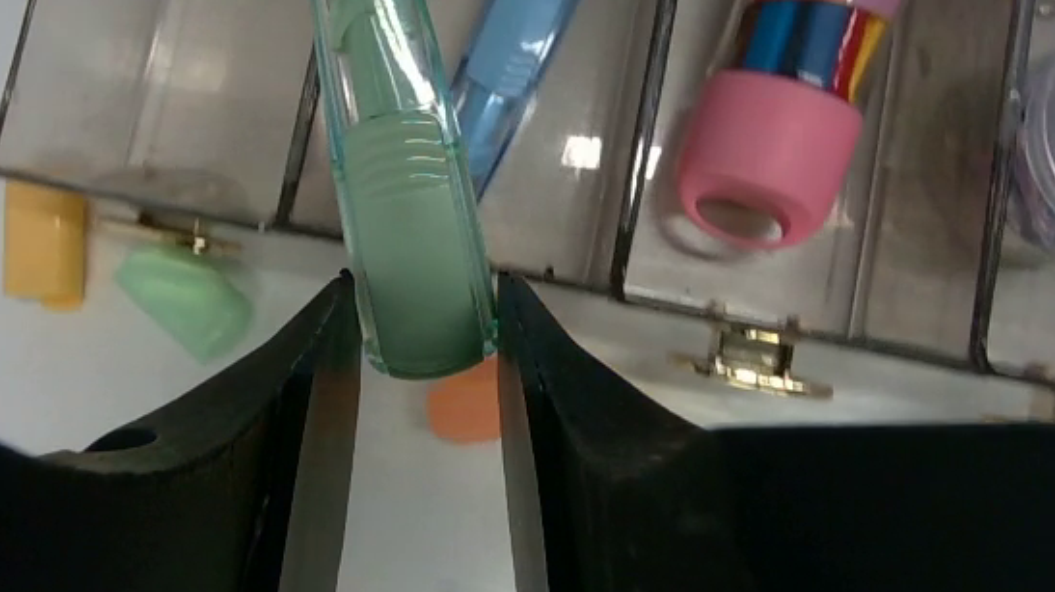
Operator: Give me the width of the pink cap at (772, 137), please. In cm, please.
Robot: 4.3
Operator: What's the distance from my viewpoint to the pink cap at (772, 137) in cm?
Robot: 19.6
